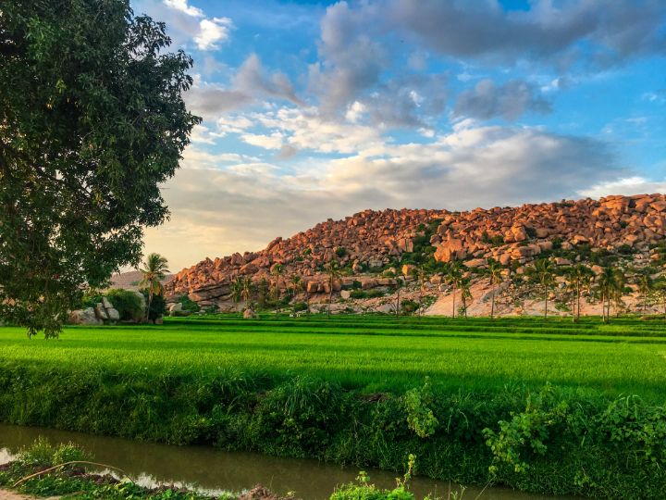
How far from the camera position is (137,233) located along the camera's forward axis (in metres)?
12.8

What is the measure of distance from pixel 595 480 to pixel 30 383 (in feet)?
56.8

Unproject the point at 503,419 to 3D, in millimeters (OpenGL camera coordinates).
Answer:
(4287, -4264, -11328)

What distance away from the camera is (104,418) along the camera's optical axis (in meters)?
14.1

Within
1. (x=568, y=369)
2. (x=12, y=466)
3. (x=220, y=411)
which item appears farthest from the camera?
(x=568, y=369)

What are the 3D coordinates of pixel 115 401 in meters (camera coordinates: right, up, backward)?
(-6.96, -4.83, -14.41)

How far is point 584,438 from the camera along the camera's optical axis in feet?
34.3

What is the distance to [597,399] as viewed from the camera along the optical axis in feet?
38.9

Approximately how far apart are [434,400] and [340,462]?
2.89m

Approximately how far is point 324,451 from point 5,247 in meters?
9.01

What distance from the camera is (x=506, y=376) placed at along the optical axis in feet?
52.9

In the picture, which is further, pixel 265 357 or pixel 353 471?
pixel 265 357

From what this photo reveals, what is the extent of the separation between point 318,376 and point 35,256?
338 inches

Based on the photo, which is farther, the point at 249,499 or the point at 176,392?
the point at 176,392

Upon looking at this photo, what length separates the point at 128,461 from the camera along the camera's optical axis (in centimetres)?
1209

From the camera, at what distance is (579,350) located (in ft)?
93.5

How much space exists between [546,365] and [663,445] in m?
10.00

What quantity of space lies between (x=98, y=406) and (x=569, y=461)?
13.5 m

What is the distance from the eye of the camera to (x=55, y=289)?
1239 centimetres

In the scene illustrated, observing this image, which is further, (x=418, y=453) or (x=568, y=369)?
(x=568, y=369)

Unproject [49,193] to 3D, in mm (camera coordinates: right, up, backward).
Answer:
(-7274, 1436, -11570)

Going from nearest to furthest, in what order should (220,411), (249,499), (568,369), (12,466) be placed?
(249,499) < (12,466) < (220,411) < (568,369)

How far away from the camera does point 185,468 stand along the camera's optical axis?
11.7 meters
